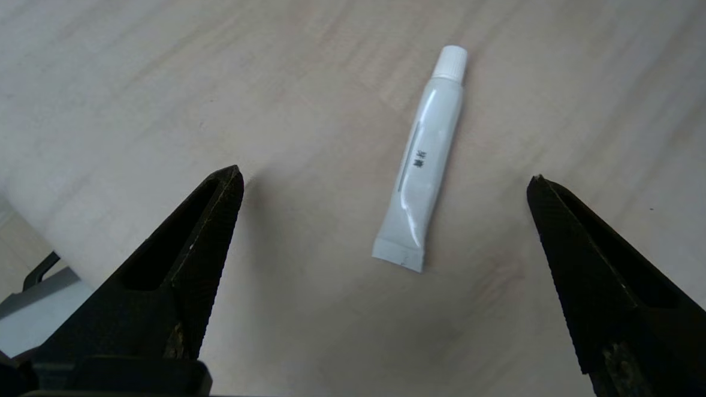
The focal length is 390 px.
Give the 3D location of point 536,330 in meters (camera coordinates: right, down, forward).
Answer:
(0.059, 0.043, 0.124)

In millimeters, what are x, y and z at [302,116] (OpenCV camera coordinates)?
(-18, -29, 134)

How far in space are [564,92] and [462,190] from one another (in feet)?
0.162

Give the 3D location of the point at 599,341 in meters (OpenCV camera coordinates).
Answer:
(0.052, 0.030, 0.080)

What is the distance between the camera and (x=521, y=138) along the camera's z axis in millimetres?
130

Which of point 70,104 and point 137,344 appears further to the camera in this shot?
point 70,104

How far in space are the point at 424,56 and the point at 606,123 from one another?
0.066 meters

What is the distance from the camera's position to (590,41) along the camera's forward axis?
13.3cm

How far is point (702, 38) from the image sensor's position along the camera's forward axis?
0.131m

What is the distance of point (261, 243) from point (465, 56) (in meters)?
0.092

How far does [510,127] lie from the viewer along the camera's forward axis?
0.429 feet

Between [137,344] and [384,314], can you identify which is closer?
[137,344]

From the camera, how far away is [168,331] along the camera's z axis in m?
0.074

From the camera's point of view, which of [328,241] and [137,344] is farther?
[328,241]

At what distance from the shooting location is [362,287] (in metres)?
0.128

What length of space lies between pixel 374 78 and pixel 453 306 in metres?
0.081

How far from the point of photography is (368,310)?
0.127m

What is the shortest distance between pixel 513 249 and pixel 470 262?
1.5 cm

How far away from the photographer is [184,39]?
13.9 centimetres

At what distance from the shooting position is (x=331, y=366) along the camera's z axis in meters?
0.126

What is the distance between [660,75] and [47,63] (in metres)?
0.219
